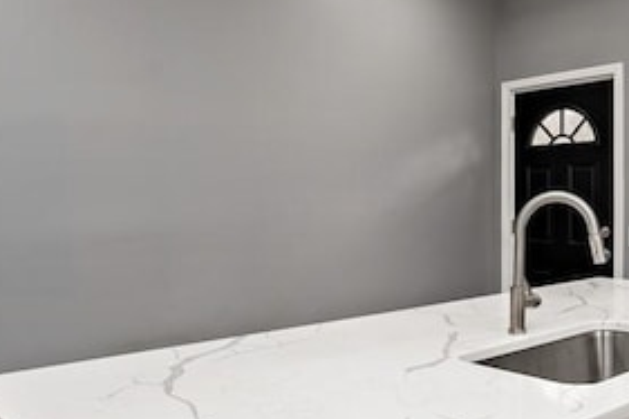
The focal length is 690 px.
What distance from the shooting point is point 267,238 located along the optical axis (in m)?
3.74

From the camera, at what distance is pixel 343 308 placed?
402cm

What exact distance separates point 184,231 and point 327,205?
851 millimetres

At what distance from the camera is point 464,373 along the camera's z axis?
146 centimetres

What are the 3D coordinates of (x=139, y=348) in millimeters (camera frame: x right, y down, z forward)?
(-759, 628, 3346)

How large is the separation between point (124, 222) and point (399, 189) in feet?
5.53

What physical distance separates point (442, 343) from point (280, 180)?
2.17 metres

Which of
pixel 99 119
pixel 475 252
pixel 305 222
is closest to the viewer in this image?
pixel 99 119

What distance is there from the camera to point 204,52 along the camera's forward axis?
354cm

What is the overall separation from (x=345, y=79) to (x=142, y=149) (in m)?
1.26

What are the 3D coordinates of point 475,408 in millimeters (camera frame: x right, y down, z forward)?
(292, 360, 1214)

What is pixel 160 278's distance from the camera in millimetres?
3408

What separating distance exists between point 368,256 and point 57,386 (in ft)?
9.01

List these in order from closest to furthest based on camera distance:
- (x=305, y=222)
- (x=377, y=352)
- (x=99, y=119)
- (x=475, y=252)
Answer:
(x=377, y=352), (x=99, y=119), (x=305, y=222), (x=475, y=252)

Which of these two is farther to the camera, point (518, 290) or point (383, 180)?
point (383, 180)

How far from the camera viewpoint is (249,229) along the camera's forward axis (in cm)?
368

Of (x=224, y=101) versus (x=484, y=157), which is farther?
(x=484, y=157)

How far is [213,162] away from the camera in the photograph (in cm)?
357

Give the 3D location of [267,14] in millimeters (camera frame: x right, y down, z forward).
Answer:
(-223, -1023, 3743)

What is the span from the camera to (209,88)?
355 centimetres

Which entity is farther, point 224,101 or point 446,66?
point 446,66

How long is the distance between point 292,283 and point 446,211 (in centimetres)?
127

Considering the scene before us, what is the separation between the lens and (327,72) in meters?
3.96
